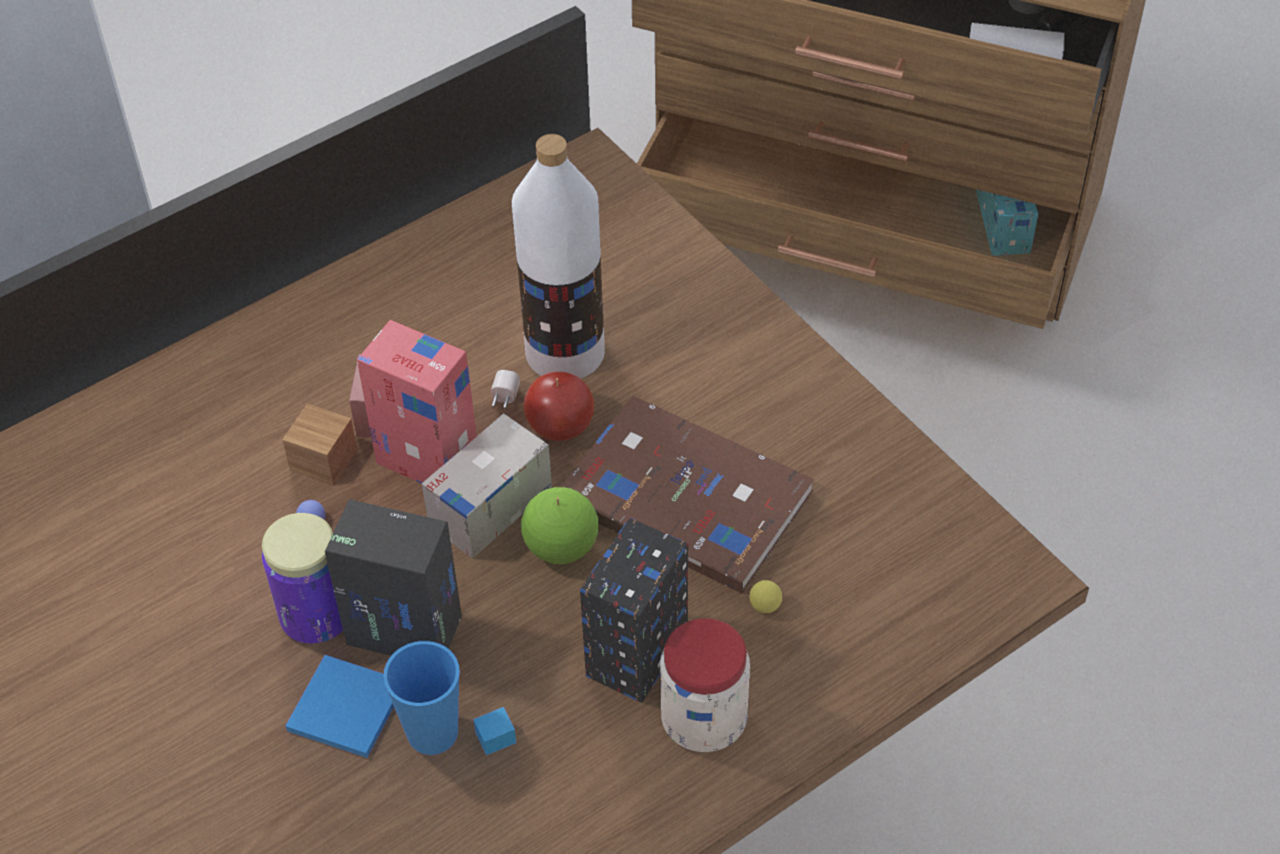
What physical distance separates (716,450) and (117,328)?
0.682 m

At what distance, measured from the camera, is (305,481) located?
2124 millimetres

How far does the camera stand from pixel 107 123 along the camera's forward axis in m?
2.563

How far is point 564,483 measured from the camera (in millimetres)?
2092

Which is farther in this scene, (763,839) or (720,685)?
(763,839)

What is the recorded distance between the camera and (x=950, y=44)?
2833 millimetres

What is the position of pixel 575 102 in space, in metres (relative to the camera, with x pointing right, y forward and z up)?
(-0.079, 2.457, 0.396)

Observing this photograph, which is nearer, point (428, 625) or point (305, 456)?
point (428, 625)

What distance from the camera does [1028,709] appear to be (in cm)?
286.4

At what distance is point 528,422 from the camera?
84.07 inches

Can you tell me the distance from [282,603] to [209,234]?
0.490 meters

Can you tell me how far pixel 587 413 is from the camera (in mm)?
2120

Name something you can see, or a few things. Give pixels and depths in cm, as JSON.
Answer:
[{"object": "bottle", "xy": [559, 264], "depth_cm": 206.1}, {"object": "tile", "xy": [343, 707], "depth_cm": 193.9}]

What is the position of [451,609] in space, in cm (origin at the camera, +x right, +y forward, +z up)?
(-18.4, 196.8, -17.9)

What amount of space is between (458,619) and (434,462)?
0.569 ft

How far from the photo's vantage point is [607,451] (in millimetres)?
2118

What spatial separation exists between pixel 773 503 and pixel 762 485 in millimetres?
26
